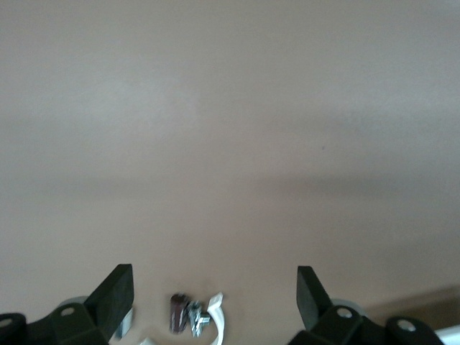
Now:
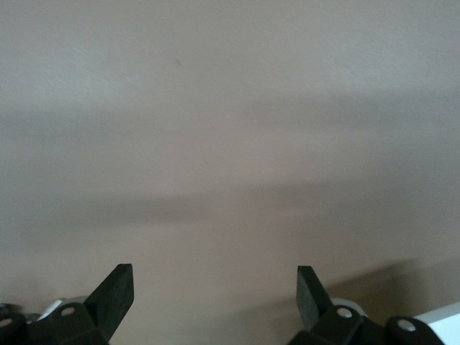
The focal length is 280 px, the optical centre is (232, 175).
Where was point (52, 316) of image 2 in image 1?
on the gripper
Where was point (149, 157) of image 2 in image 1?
[297, 203]
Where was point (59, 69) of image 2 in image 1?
[252, 149]
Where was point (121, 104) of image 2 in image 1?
[285, 171]
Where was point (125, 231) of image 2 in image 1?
[272, 250]
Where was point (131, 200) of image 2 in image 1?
[280, 229]
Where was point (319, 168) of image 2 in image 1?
[404, 215]
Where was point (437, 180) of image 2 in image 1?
out of view
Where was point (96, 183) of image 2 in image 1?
[260, 218]
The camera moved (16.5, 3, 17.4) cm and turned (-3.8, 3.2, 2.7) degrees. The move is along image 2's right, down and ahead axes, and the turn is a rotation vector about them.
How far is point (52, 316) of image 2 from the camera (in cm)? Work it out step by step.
Match in image 1: it moves with the camera, so can't triangulate
Depth ~ 10.1 cm
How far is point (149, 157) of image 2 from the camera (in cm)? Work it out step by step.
Match in image 1: (297, 203)
Lens distortion: small
Without the rotation = (297, 203) rotated by (3.8, -3.2, -2.7) degrees = (281, 181)
Shift in x = 281 - 149 = 132 px
Pixels from centre = 281 - 232 = 49 px
Depth = (focal length * move right - pixels from centre * move ahead) / shift = (280 * 16.5 - 49 * 17.4) / 132 = (4620 - 852.6) / 132 = 3767.4 / 132 = 28.5 cm
